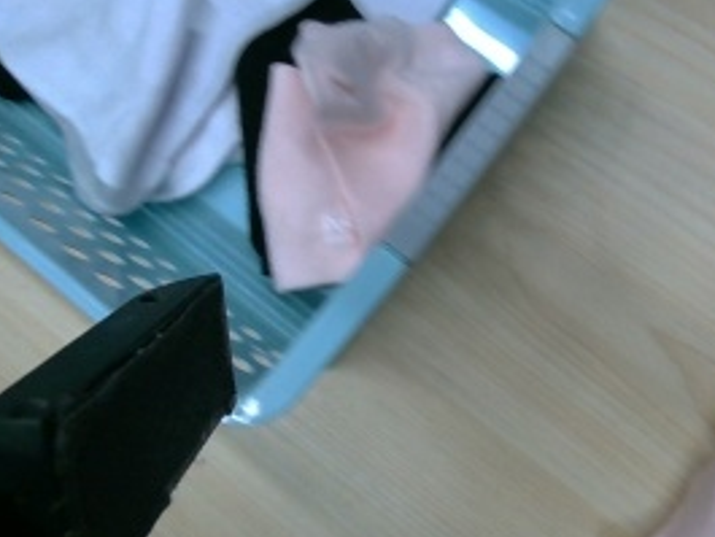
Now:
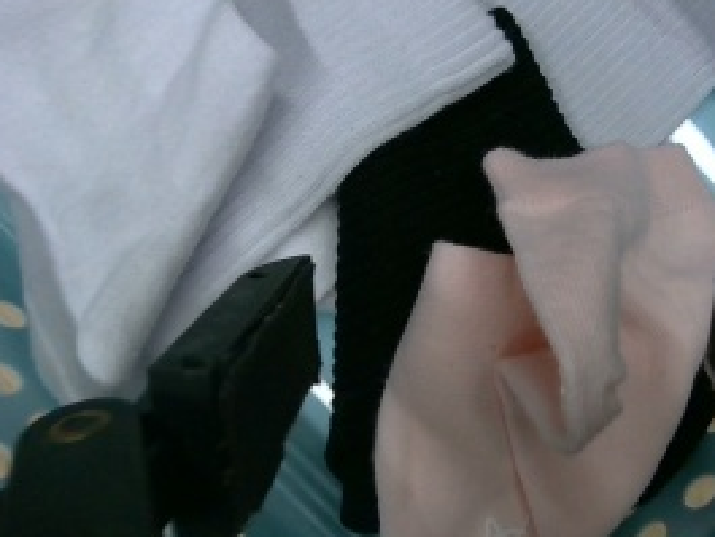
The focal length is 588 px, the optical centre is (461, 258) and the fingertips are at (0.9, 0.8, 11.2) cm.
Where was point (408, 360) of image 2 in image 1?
[267, 132]
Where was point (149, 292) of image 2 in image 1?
[133, 134]
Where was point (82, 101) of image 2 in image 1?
[94, 57]
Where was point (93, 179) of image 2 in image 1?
[101, 94]
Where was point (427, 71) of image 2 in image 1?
out of view
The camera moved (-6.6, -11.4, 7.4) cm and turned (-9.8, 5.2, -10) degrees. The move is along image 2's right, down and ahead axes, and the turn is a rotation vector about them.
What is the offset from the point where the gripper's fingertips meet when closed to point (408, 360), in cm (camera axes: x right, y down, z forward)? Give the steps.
Match in image 1: (267, 132)
Lens distortion: small
Corrected for the turn = (267, 132) rotated by (9.8, -5.2, 10) degrees = (229, -25)
Disparity in y = -25 − 360 = -385 px
Pixels from centre = -25 − 258 = -283 px
Depth = (focal length × move down − pixels from centre × move ahead) ÷ disparity = (588 × (-11.4) − (-283) × 7.4) ÷ (-385) = (-6703.2 − (-2094.2)) ÷ (-385) = -4609 ÷ (-385) = 12.0 cm
Right of the camera = (x − centre x) × depth ÷ focal length = (408 − 461) × 12.0 ÷ 588 = -1.1 cm
Down from the camera = (y − centre y) × depth ÷ focal length = (360 − 258) × 12.0 ÷ 588 = 2.1 cm
From the fingertips = (right, down, depth) − fingertips = (-1.1, 2.1, 12.0) − (0.9, 0.8, 11.2) = (-2.0, 1.3, 0.8) cm
If I closed now, would that point be between the fingertips? maybe
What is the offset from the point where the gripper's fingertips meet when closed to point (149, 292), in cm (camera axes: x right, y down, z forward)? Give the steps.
Match in image 1: (133, 134)
Lens distortion: small
Corrected for the turn = (133, 134) rotated by (9.8, -5.2, 10) degrees = (75, -55)
Disparity in y = -55 − 292 = -347 px
Pixels from centre = -55 − 258 = -313 px
Depth = (focal length × move down − pixels from centre × move ahead) ÷ disparity = (588 × (-11.4) − (-313) × 7.4) ÷ (-347) = (-6703.2 − (-2316.2)) ÷ (-347) = -4387 ÷ (-347) = 12.6 cm
Right of the camera = (x − centre x) × depth ÷ focal length = (149 − 461) × 12.6 ÷ 588 = -6.7 cm
Down from the camera = (y − centre y) × depth ÷ focal length = (292 − 258) × 12.6 ÷ 588 = 0.7 cm
From the fingertips = (right, down, depth) − fingertips = (-6.7, 0.7, 12.6) − (0.9, 0.8, 11.2) = (-7.6, -0.1, 1.4) cm
If I closed now, would that point be between the fingertips? no
